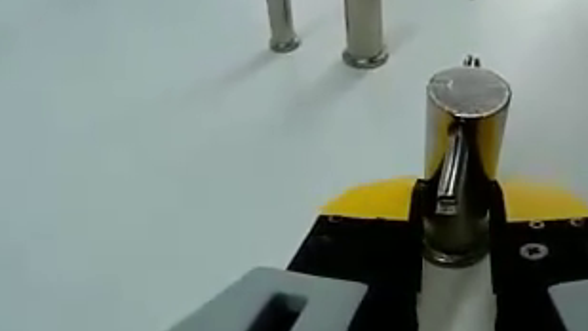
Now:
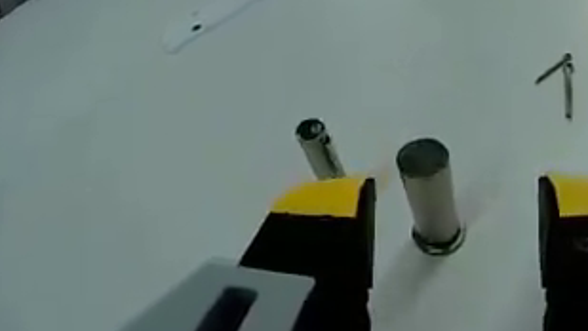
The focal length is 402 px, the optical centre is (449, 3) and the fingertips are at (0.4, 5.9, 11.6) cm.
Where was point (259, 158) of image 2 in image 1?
[195, 47]
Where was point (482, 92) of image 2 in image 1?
out of view
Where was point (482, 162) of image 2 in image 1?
[400, 19]
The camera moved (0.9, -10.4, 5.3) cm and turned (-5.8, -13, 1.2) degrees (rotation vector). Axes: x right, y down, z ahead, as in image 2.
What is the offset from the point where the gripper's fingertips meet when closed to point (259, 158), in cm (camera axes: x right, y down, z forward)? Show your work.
Same point in image 1: (195, 47)
Lens distortion: too large to triangulate
Depth ≈ 21.4 cm
Right of the camera ≈ -11.7 cm
Down from the camera ≈ 9.5 cm
Offset = (right, down, depth) − fingertips = (-11.7, 9.5, 21.4) − (0.4, 5.9, 11.6) = (-12.1, 3.6, 9.8) cm
Between the fingers? no
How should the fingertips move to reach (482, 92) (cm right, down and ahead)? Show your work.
Same point in image 1: out of view, so can't triangulate
Depth ≈ 25.9 cm
Right of the camera = (x − centre x) × depth / focal length = (482 − 449) × 25.9 / 402 = 2.1 cm
Down from the camera = (y − centre y) × depth / focal length = (92 − 3) × 25.9 / 402 = 5.7 cm
Offset = (right, down, depth) − fingertips = (2.1, 5.7, 25.9) − (0.4, 5.9, 11.6) = (1.7, -0.2, 14.3) cm
Between the fingers? no
